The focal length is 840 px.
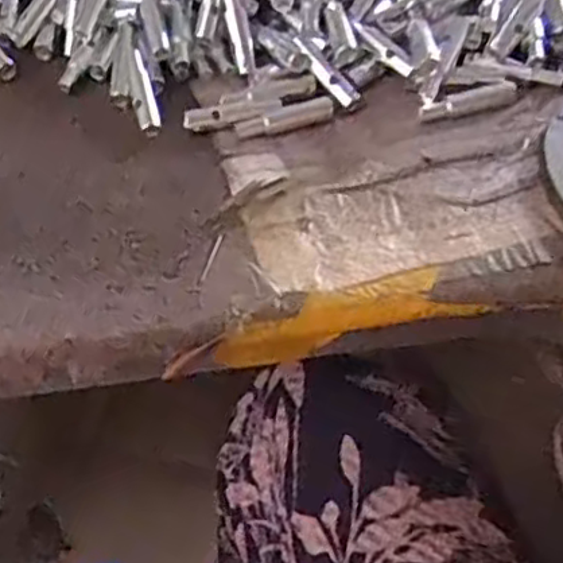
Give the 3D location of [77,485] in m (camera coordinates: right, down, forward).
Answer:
(-0.219, 0.218, 0.887)

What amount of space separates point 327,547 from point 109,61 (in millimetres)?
282

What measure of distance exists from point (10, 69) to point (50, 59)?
0.077 feet

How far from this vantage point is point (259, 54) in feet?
1.50

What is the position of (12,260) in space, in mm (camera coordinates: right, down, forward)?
(-124, -10, 374)

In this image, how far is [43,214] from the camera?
39.1 centimetres

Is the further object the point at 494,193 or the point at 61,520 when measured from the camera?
the point at 61,520

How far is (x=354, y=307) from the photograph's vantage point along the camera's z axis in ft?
1.22

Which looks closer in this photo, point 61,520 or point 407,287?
point 407,287

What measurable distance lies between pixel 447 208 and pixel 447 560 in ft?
0.57

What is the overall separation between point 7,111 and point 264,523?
266mm

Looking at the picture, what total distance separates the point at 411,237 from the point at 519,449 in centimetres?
60.7

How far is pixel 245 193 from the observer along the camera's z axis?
15.62 inches

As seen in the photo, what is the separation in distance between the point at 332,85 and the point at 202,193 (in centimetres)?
9.4

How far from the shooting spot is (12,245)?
14.96 inches

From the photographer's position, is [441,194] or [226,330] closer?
[226,330]

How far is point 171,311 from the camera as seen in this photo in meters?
0.36

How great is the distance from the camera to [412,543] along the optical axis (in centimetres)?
43.3

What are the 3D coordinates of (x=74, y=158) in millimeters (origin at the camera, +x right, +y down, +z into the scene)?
(-106, -63, 416)

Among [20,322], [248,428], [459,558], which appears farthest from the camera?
[248,428]

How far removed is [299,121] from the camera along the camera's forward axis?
431mm

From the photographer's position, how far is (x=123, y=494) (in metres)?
0.89

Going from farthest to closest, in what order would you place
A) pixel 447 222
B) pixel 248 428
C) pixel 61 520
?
pixel 61 520 → pixel 248 428 → pixel 447 222
